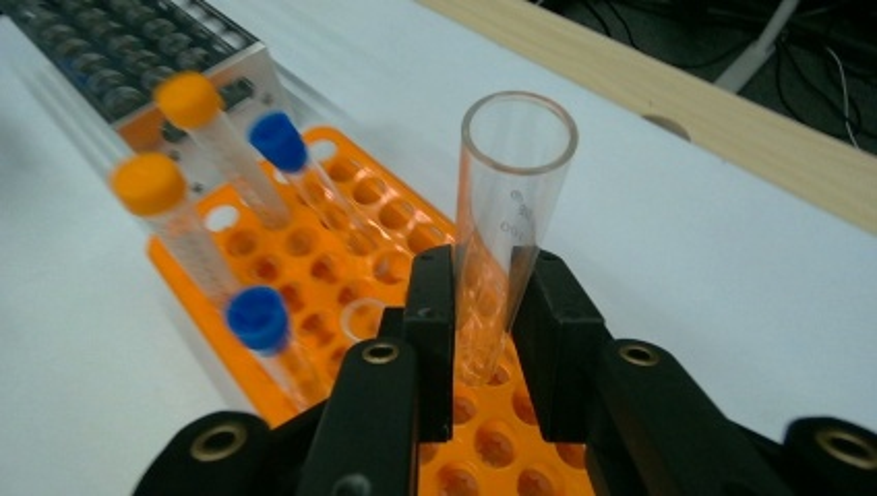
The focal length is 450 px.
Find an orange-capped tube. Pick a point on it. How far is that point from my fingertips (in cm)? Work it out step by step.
Where the fingertips would meet: pixel (473, 282), depth ≈ 11.2 cm
Orange-capped tube: pixel (187, 98), depth ≈ 16.7 cm
Forward = object depth - fingertip depth = 16.7 - 11.2 = 5.5 cm
Right of the fingertips ≈ -10.3 cm
Down from the fingertips ≈ -6.5 cm
Total distance = √(forward² + right² + down²) = √(5.5² + (-10.3)² + (-6.5)²) = 13.4 cm
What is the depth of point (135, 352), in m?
0.255
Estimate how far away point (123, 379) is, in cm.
24.8
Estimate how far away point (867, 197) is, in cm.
30.8
